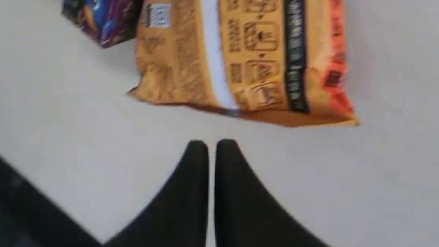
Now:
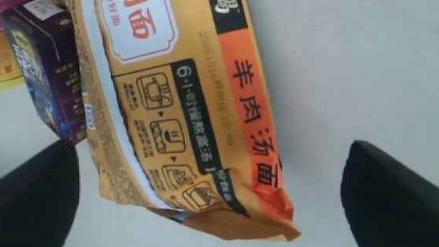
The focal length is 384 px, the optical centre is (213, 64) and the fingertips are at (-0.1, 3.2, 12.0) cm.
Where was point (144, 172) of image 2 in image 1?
[223, 65]
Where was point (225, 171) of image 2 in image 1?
[300, 73]
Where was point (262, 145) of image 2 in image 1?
[338, 56]
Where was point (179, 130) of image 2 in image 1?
[274, 32]
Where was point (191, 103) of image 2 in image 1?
[293, 12]
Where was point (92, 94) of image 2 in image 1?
out of view
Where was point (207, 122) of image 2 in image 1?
[305, 28]
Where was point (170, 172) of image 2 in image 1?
[254, 66]
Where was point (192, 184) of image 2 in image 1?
[262, 83]
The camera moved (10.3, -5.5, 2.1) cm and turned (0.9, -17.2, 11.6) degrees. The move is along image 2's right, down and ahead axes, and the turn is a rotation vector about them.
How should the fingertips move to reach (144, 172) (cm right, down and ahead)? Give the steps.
In image 1: (223, 65)
Lens distortion: small
With the camera's turn undone = (223, 65) rotated by (-0.9, 17.2, -11.6) degrees = (343, 57)
Shift in x = 343 - 144 = 199 px
Pixels from centre = 343 - 213 = 130 px
Depth = (focal length * move right - pixels from centre * move ahead) / shift = (384 * 10.3 - 130 * 2.1) / 199 = (3955.2 - 273) / 199 = 3682.2 / 199 = 18.5 cm
Right of the camera = (x - centre x) * depth / focal length = (144 - 213) * 18.5 / 384 = -3.3 cm
Down from the camera = (y - centre y) * depth / focal length = (172 - 64) * 18.5 / 384 = 5.2 cm
Offset = (right, down, depth) - fingertips = (-3.3, 5.2, 18.5) - (-0.1, 3.2, 12.0) = (-3.2, 2.0, 6.5) cm
Would the fingertips close on that exact spot? no
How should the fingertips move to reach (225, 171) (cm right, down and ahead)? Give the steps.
In image 1: (300, 73)
Lens distortion: small
With the camera's turn undone = (300, 73) rotated by (-0.9, 17.2, -11.6) degrees = (434, 48)
Shift in x = 434 - 225 = 209 px
Pixels from centre = 434 - 213 = 221 px
Depth = (focal length * move right - pixels from centre * move ahead) / shift = (384 * 10.3 - 221 * 2.1) / 209 = (3955.2 - 464.1) / 209 = 3491.1 / 209 = 16.7 cm
Right of the camera = (x - centre x) * depth / focal length = (225 - 213) * 16.7 / 384 = 0.5 cm
Down from the camera = (y - centre y) * depth / focal length = (171 - 64) * 16.7 / 384 = 4.7 cm
Offset = (right, down, depth) - fingertips = (0.5, 4.7, 16.7) - (-0.1, 3.2, 12.0) = (0.6, 1.5, 4.7) cm
Would the fingertips close on that exact spot? no
